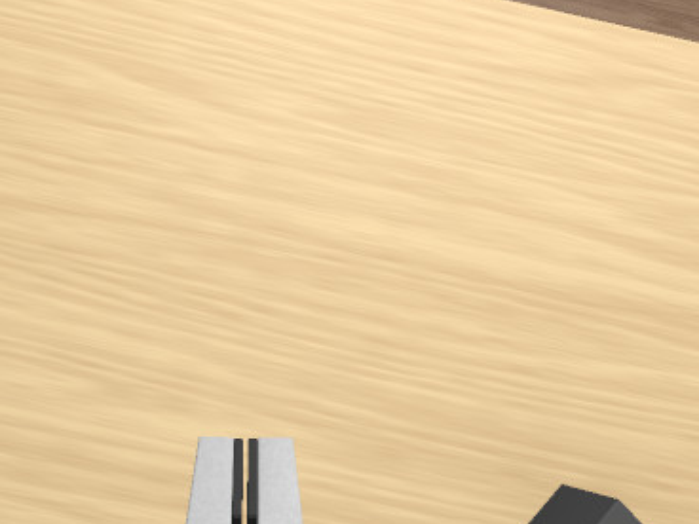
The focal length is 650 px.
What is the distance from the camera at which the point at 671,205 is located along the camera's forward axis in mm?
256

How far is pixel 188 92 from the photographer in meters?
0.226

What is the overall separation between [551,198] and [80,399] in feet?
0.585

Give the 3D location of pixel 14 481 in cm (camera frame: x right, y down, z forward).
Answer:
(-10.3, 6.8, 19.1)

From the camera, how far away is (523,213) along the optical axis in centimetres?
24.4

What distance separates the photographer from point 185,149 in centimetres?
22.2

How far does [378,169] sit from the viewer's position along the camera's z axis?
236mm

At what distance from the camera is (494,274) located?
0.237m

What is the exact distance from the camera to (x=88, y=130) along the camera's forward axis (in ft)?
0.709

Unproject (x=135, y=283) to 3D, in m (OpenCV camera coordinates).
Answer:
(-0.072, 0.008, 0.210)

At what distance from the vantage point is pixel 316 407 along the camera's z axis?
0.704ft

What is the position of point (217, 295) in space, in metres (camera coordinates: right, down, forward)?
(-0.045, 0.011, 0.215)

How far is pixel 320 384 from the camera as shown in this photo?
216 mm
